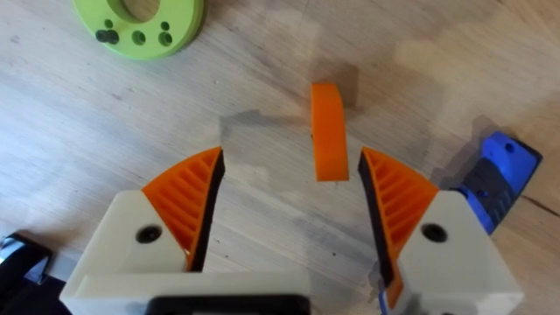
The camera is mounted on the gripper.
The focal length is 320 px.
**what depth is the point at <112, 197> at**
It's 31cm away.

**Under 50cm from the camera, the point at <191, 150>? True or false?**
True.

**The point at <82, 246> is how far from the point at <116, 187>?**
~9cm

